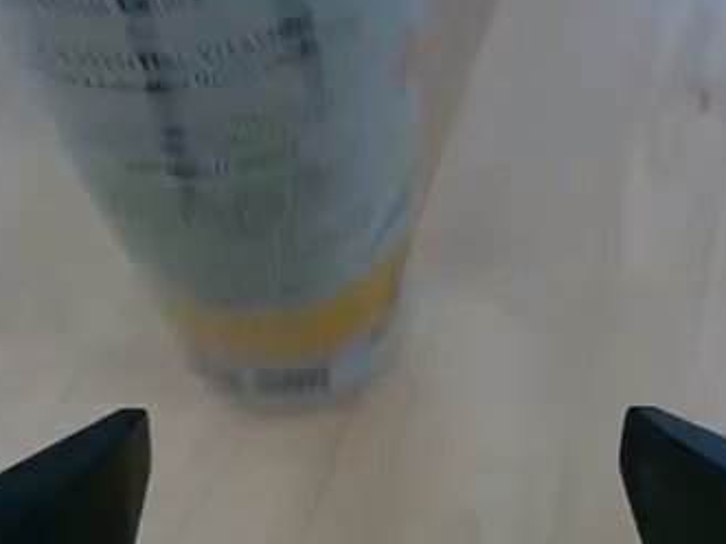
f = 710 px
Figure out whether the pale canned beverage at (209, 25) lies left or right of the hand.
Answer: My answer: left.
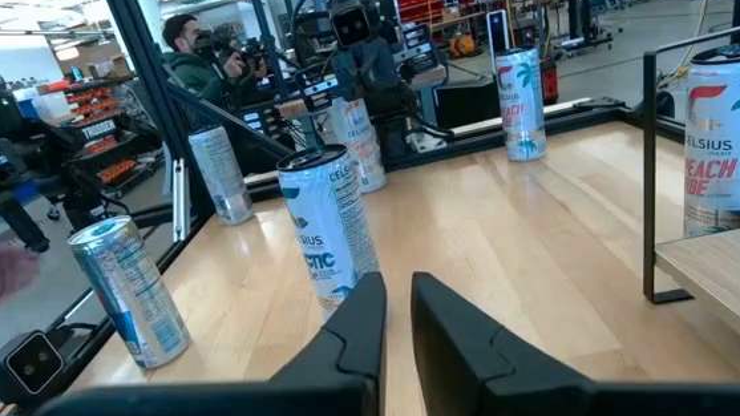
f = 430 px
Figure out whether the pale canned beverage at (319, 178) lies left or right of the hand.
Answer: My answer: left.
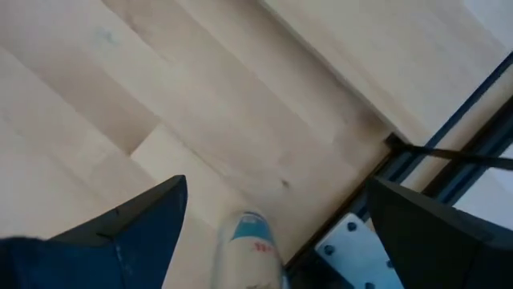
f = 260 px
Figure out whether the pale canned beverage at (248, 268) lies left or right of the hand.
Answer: My answer: left.
